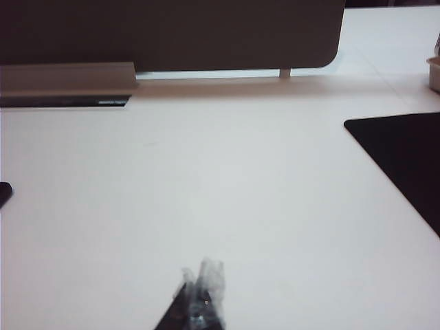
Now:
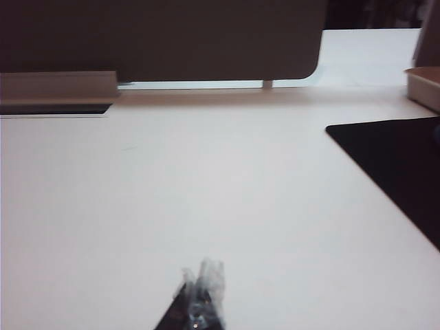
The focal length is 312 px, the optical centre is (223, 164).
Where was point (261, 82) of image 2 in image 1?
[278, 71]
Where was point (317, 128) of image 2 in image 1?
[334, 122]
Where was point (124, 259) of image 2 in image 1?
[148, 257]
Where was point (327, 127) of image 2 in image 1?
[345, 122]
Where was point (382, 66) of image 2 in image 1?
[405, 51]
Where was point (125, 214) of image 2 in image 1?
[147, 212]
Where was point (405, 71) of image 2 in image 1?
[428, 61]
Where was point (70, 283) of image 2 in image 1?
[99, 279]
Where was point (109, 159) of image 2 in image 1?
[130, 155]
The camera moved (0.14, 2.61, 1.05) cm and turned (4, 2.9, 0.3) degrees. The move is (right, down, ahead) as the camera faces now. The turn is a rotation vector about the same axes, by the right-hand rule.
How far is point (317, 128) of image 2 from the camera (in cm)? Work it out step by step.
In image 1: (334, 122)
Lens distortion: small
With the camera's turn undone = (334, 122) rotated by (-4, -2.9, -0.3) degrees = (316, 144)
Shift in y = 144 - 128 = 16 px
Pixels from centre = 144 - 164 = -20 px
Depth = (focal length * move down - pixels from centre * move ahead) / shift = (312 * 2.61 - (-20) * 1.05) / 16 = (814.32 - (-21)) / 16 = 835.32 / 16 = 52.2 cm
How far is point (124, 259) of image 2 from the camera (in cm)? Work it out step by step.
In image 1: (148, 257)
Lens distortion: small
With the camera's turn undone = (148, 257) rotated by (-4, -2.9, -0.3) degrees = (130, 283)
Shift in y = 283 - 259 = 24 px
Pixels from centre = 283 - 164 = 119 px
Depth = (focal length * move down - pixels from centre * move ahead) / shift = (312 * 2.61 - 119 * 1.05) / 24 = (814.32 - 124.95) / 24 = 689.37 / 24 = 28.7 cm
